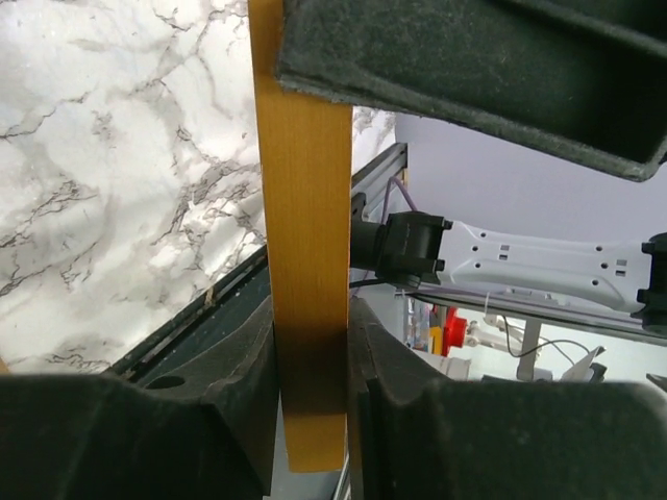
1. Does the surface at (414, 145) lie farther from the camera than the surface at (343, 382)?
yes
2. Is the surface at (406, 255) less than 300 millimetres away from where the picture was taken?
no
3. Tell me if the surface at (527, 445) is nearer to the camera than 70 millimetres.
yes
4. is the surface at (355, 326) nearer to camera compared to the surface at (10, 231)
yes
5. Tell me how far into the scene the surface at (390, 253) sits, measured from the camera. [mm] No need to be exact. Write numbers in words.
four hundred seventy-two millimetres
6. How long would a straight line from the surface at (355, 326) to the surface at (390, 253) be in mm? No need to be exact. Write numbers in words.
three hundred sixty-eight millimetres
